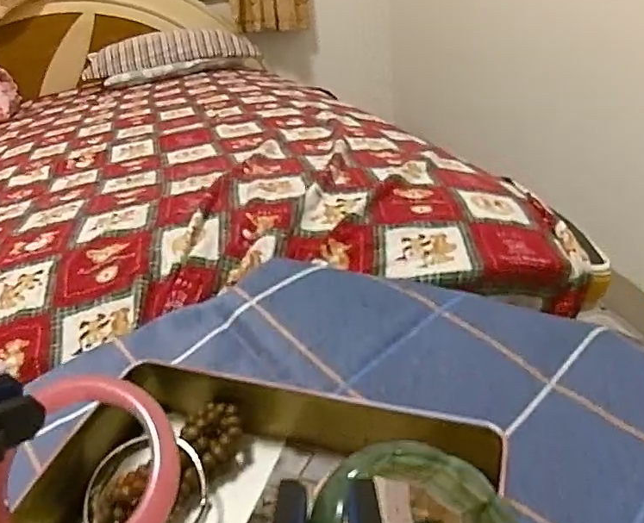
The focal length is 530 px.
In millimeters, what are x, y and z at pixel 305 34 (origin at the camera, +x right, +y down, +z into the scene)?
(-71, -1035, 2239)

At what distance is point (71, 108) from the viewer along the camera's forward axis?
147.8 cm

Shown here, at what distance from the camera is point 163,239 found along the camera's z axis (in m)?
0.484

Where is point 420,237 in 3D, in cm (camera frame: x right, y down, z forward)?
(9.1, -2.4, 48.5)

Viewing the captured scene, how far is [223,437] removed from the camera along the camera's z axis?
0.252 metres

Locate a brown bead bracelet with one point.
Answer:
(221,429)

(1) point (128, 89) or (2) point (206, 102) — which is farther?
(1) point (128, 89)

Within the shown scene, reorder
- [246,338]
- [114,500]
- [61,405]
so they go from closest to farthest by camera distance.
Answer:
[61,405] → [114,500] → [246,338]

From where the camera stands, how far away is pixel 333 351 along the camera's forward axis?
326mm

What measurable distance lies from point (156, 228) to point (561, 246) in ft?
1.367

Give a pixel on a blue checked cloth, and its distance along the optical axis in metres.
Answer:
[637,429], 0.258 metres

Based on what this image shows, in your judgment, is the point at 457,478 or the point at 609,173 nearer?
the point at 457,478

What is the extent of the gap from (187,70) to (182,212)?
1.401 m

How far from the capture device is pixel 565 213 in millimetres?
1563

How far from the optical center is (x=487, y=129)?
1.851m

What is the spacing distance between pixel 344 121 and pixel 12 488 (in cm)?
82.9

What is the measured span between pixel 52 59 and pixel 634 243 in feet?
7.088

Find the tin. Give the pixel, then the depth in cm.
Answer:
(336, 415), 24.7 cm

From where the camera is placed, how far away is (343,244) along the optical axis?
0.470 meters

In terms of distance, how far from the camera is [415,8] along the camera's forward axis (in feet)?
6.827
